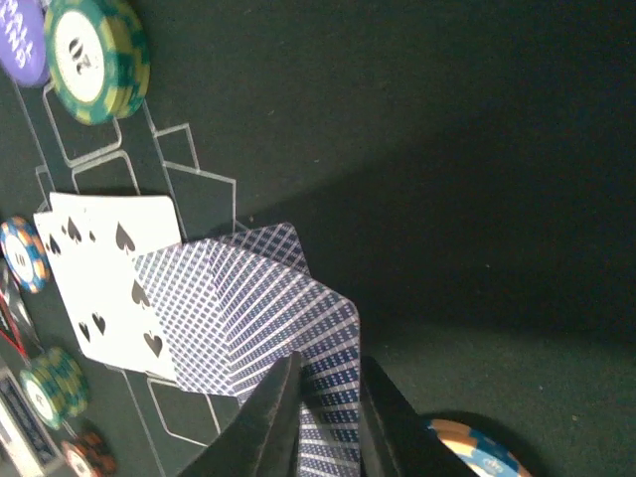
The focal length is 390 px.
Query: From the wrist camera, does the purple button disc at (23, 49) show up left or right of the gripper?
Result: left
Query: The purple button disc at (23, 49): still ahead of the fingertips after they advance 3 in in the direction they face?
Result: Yes
Query: Quick one: in the hand's frame, is the purple button disc at (23, 49) up or down from the tool line, and how far in inches? Use signs: + is up.
Result: +2.9
